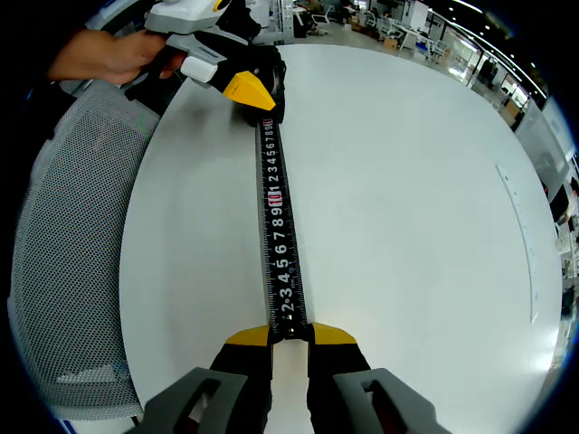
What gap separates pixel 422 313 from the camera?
11.9cm

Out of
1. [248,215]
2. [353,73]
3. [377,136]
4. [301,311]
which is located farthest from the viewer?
[353,73]

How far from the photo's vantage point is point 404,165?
0.530 ft

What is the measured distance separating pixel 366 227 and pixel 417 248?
50 millimetres

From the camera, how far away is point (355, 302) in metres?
0.127

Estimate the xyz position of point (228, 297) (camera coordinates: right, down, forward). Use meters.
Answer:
(-0.048, 0.051, 0.131)

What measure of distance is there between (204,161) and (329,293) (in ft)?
0.557

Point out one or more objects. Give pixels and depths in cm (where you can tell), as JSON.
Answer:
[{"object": "grey mesh chair", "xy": [73, 227]}, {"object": "blade", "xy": [273, 227], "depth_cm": 13.0}]

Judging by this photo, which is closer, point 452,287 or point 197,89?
point 452,287

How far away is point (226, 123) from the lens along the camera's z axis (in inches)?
7.47

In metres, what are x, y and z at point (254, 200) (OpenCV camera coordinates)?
(-0.031, -0.024, 0.155)

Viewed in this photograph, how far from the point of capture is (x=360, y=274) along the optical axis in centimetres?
13.3

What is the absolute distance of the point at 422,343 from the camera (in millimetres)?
110

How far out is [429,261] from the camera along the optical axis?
0.131m

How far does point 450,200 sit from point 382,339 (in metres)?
0.152

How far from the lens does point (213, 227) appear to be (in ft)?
0.490

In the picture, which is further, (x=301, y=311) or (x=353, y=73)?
(x=353, y=73)

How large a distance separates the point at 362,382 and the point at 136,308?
0.636 ft
